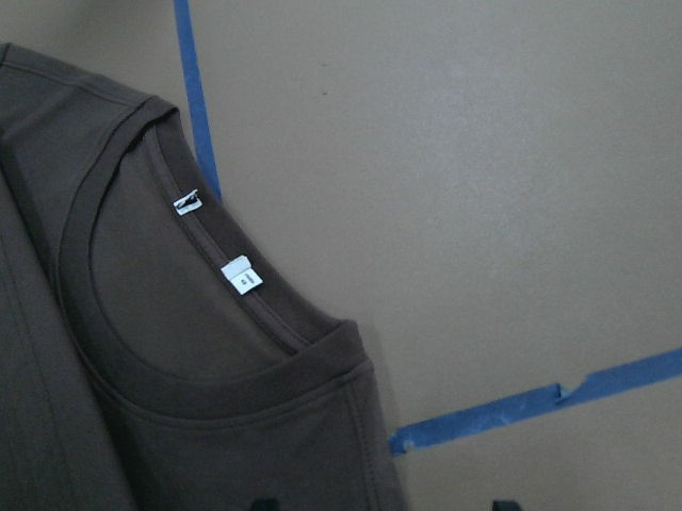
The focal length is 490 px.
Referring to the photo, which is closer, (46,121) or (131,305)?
(131,305)

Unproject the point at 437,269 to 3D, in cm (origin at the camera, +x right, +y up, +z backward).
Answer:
(4.4, -0.7, -22.8)

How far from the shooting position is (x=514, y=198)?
236 millimetres

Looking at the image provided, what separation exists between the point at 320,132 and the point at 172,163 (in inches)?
3.35

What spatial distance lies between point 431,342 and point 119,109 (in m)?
0.233

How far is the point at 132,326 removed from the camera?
243mm

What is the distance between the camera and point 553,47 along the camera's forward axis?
0.266m

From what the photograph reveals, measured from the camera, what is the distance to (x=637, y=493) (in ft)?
0.593

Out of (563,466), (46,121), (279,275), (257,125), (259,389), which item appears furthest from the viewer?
(46,121)

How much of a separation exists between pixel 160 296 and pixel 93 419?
63mm

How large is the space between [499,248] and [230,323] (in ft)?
0.428

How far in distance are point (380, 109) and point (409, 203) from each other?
0.061 m

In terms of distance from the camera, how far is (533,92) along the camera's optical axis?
0.257 metres

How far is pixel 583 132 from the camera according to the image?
0.798 feet

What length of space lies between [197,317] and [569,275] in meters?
0.173

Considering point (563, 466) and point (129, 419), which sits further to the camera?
point (129, 419)

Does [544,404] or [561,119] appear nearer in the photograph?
[544,404]

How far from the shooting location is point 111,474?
8.44 inches

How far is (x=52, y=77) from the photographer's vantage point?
325mm

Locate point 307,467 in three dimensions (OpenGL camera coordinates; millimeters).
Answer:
(-14, -89, -204)

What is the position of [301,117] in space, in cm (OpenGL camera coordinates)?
(-2.3, 7.6, -27.6)

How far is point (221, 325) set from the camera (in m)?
0.235

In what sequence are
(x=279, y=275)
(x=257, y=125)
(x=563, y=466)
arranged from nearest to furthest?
(x=563, y=466) → (x=279, y=275) → (x=257, y=125)
